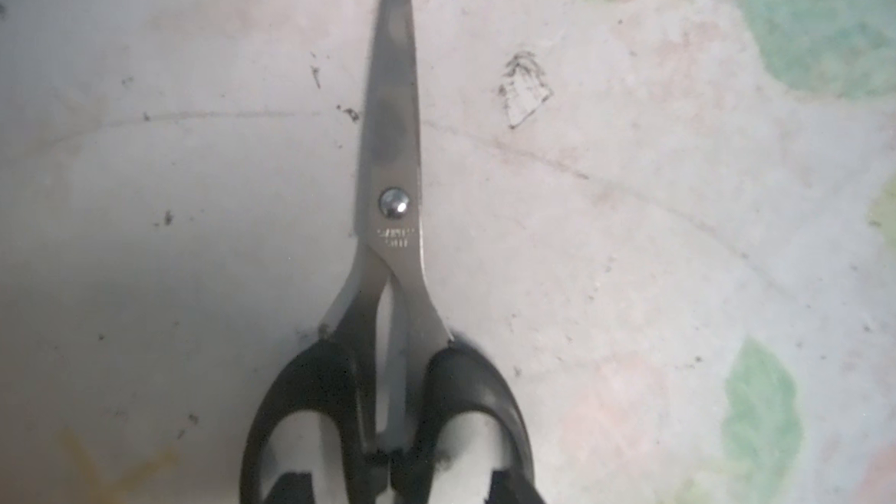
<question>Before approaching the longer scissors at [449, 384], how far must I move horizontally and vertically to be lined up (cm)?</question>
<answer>right: 1.0cm / up: 0.9cm</answer>
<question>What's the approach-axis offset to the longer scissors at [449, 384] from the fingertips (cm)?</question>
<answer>1.2cm</answer>
